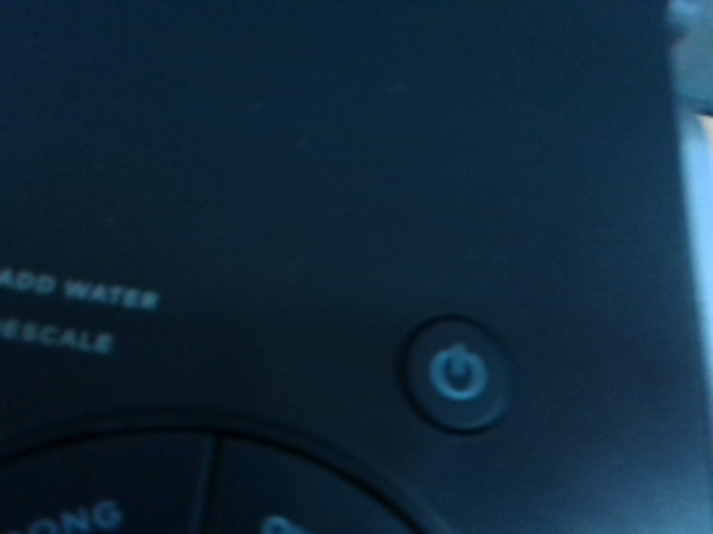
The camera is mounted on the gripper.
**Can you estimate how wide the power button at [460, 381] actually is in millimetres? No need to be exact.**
11 millimetres

